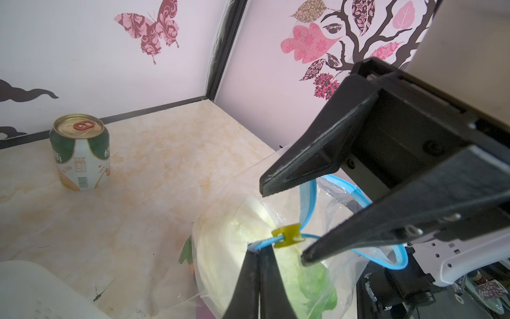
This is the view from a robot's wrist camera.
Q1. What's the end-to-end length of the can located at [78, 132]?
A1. Around 118 millimetres

